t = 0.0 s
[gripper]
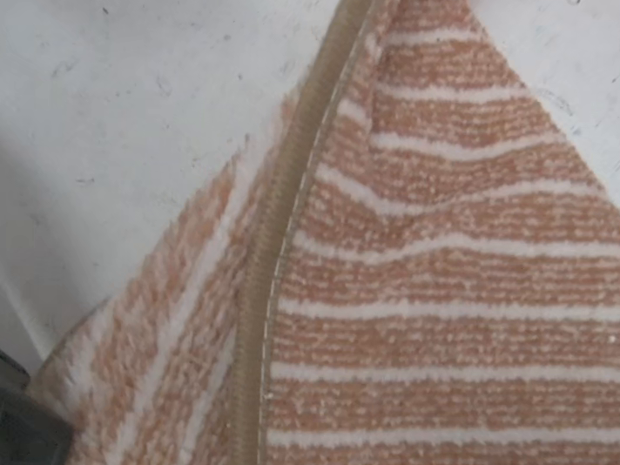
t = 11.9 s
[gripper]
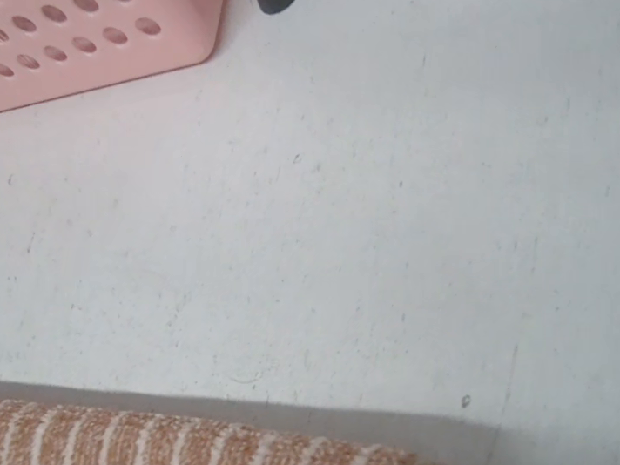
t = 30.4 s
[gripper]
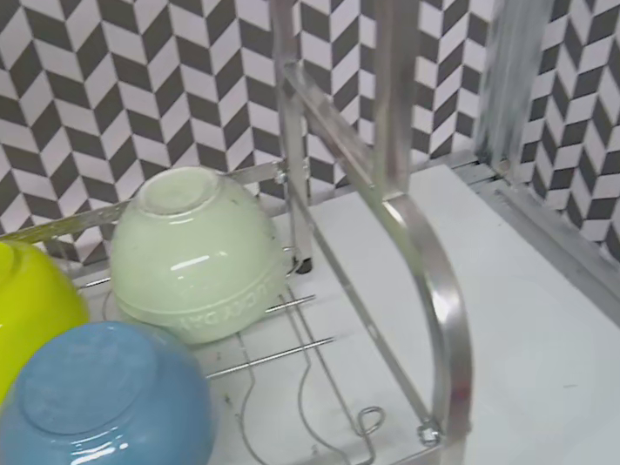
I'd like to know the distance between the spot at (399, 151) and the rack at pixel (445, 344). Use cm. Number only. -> 7.2
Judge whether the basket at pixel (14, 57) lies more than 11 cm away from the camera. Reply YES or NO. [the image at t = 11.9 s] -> YES
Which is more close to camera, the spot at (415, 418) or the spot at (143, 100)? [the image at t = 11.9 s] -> spot at (415, 418)
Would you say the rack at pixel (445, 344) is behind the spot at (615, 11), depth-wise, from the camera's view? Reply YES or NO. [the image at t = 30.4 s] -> NO
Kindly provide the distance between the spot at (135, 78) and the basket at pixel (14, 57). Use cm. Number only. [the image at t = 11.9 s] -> 4.4
